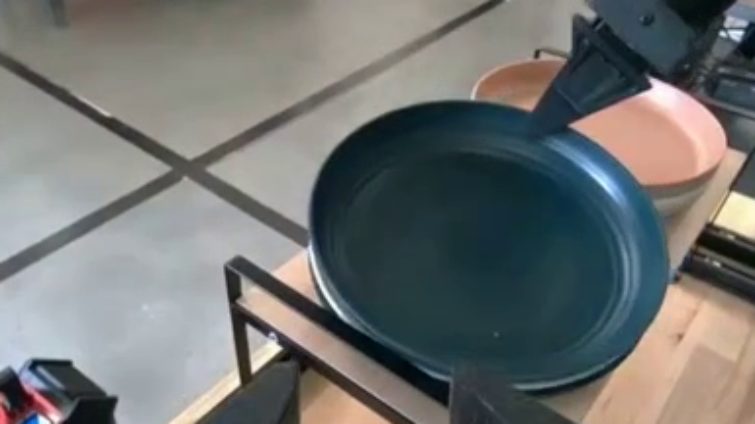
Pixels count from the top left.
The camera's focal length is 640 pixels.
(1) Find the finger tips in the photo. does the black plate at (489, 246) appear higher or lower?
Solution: higher
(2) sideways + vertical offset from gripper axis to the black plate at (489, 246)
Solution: right: 8.8 centimeters, down: 5.6 centimeters
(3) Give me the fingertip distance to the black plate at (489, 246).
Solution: approximately 29.2 centimeters
